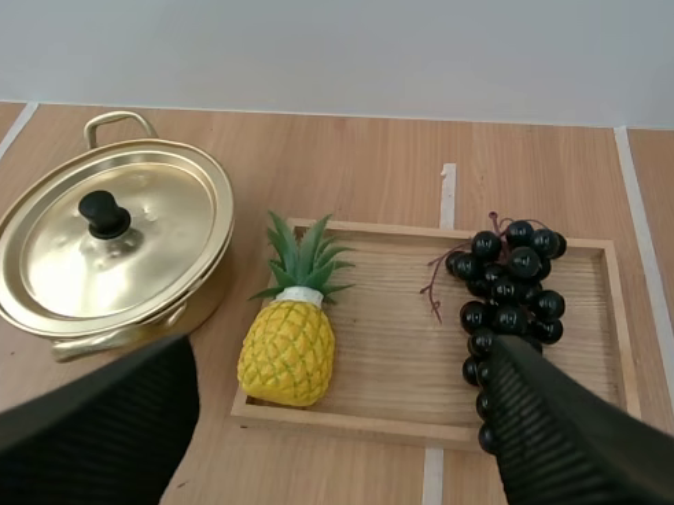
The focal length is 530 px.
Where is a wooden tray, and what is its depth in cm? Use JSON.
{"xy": [397, 390], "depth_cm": 36.5}
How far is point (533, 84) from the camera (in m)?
0.489
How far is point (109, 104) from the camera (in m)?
0.564
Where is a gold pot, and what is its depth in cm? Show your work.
Pixel: (107, 260)
Endpoints: (41, 337), (206, 155)
Size in pixels = sqrt((206 - 41)^2 + (337 - 155)^2) = 246 px
True size ≈ 16.5 cm
Depth = focal length * true size / size in pixels = 530 * 16.5 / 246 = 35.5 cm
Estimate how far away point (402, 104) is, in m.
0.525
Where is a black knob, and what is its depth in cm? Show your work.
Pixel: (107, 218)
Endpoints: (84, 197), (120, 234)
Size in pixels = sqrt((120 - 84)^2 + (234 - 197)^2) = 52 px
True size ≈ 3.4 cm
Depth = focal length * true size / size in pixels = 530 * 3.4 / 52 = 34.7 cm
